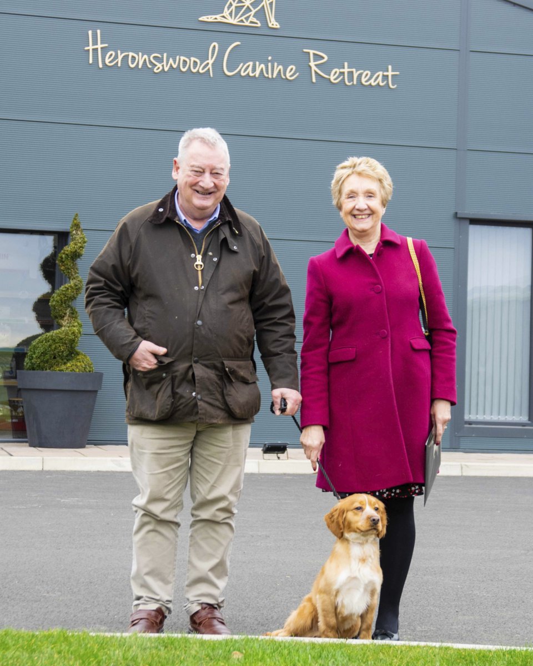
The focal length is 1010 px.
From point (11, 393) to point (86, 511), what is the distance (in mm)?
5596

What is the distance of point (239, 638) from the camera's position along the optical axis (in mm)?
3854

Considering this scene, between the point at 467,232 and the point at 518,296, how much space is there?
1242 mm

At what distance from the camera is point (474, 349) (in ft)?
47.9

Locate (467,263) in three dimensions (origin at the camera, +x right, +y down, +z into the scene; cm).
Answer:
(289, -100, 1448)

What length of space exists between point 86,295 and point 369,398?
128cm

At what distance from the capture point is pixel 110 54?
13.7 meters

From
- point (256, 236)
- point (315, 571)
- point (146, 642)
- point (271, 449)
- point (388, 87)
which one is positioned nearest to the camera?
point (146, 642)

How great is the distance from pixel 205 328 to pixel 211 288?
7.0 inches

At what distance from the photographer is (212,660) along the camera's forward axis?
349 centimetres

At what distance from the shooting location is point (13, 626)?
459 cm

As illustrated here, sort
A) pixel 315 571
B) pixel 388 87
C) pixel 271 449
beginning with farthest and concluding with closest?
pixel 388 87, pixel 271 449, pixel 315 571

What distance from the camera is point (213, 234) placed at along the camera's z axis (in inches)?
171

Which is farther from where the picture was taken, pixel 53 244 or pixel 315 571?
pixel 53 244

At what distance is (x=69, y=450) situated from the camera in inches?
480

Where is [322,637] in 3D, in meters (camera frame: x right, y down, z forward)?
(0.22, 1.18, 3.90)

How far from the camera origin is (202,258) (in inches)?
169

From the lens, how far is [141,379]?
4.22 m

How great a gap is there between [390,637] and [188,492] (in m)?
5.63

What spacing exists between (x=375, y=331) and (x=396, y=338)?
10cm

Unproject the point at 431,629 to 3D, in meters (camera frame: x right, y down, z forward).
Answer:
(0.78, 1.41, 4.79)

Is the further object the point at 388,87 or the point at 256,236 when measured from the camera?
the point at 388,87
